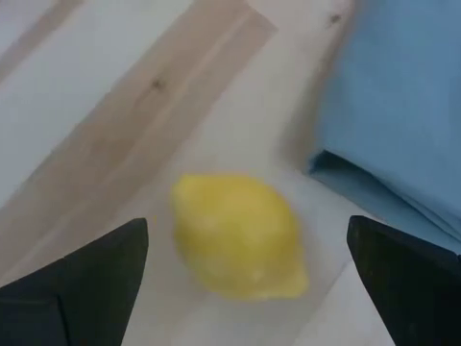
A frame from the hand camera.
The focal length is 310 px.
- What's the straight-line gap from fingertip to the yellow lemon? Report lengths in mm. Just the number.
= 12
